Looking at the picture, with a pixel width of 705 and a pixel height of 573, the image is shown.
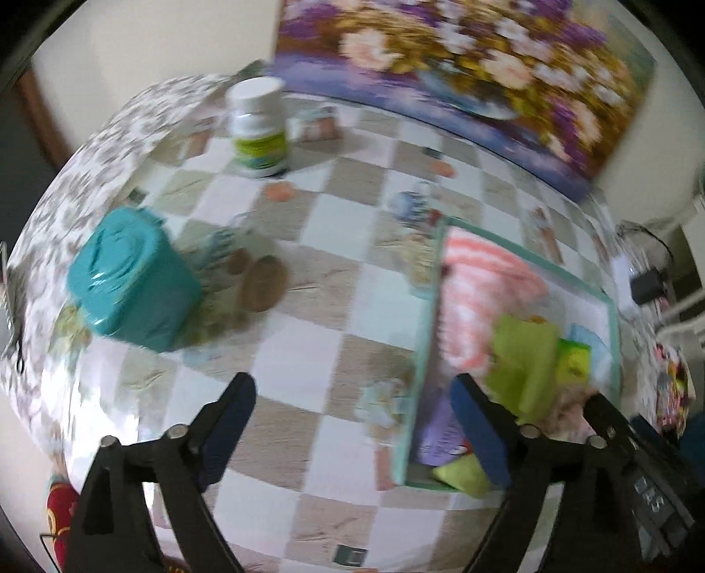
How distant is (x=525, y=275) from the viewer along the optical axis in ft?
0.60

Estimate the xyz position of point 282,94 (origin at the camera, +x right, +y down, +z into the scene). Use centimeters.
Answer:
(-6.2, -18.7, 18.4)

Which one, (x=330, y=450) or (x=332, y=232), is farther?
(x=332, y=232)

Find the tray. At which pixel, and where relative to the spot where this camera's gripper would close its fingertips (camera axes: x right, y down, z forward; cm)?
[425,353], offset (5.3, 0.1, 5.4)

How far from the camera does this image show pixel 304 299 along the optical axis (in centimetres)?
21.9

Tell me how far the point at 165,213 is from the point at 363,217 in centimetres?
21.4

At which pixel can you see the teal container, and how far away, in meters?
(132,282), 0.119 meters

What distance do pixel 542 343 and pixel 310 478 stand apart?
0.19m

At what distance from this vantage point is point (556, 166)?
0.32m

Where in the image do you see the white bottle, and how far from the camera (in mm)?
(258, 128), 198 mm

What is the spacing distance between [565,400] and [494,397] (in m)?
0.09

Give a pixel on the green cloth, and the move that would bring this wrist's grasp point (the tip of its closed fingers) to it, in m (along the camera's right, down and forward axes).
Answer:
(525, 366), offset (0.120, 0.009, 0.025)

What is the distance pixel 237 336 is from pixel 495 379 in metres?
0.19

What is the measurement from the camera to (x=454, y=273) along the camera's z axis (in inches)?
7.81

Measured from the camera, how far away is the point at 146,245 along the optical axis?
12.6 cm

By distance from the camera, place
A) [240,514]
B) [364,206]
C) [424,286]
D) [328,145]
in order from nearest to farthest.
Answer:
[240,514] < [424,286] < [364,206] < [328,145]

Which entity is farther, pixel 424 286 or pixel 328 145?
pixel 328 145

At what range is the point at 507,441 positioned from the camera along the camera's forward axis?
6.2 cm

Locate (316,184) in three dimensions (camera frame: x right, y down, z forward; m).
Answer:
(-0.036, -0.124, 0.264)

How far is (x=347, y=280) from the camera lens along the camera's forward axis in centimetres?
23.0

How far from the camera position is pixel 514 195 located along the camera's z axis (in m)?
0.31
